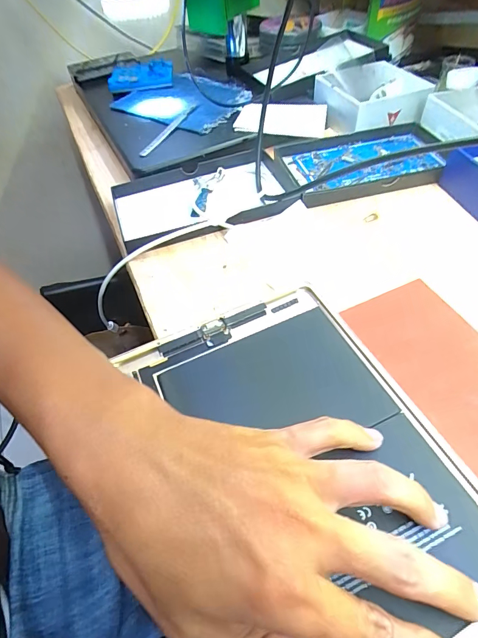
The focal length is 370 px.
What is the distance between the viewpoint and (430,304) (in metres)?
0.272

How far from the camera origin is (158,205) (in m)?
0.432

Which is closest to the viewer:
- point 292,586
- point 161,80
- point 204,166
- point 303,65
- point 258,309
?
point 292,586

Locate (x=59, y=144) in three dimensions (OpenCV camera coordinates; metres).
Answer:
(-0.366, -0.356, 0.761)

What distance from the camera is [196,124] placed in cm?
44.9

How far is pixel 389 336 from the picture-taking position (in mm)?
253

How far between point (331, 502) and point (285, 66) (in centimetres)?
52.4

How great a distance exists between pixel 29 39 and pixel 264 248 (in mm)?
682

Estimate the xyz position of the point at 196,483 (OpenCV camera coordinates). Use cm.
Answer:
(-1.7, 6.6, 14.8)

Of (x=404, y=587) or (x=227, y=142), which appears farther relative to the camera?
(x=227, y=142)

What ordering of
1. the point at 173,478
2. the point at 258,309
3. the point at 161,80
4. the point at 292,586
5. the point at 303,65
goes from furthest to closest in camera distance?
the point at 161,80 > the point at 303,65 > the point at 258,309 > the point at 173,478 > the point at 292,586

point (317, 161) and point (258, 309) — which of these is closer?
point (258, 309)

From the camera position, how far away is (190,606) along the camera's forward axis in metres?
0.134

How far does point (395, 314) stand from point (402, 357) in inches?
1.43

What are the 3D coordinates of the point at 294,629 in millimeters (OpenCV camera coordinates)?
(19, 109, 130)

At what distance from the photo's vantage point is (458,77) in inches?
17.03

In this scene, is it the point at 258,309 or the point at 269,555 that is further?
the point at 258,309

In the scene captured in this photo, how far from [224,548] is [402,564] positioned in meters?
0.069

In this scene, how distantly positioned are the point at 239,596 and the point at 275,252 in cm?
29.3

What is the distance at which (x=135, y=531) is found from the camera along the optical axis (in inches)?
5.54

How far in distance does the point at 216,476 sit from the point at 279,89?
0.460 meters

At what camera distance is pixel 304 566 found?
13.4 centimetres

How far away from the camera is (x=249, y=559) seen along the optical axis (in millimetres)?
133
